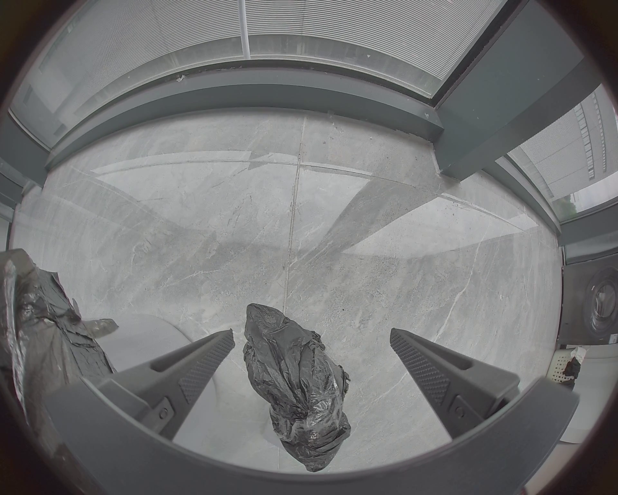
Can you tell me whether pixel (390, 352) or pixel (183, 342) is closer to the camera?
pixel (183, 342)

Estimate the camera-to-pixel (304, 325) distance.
approximately 19.2 cm

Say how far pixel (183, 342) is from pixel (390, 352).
approximately 27.7 cm

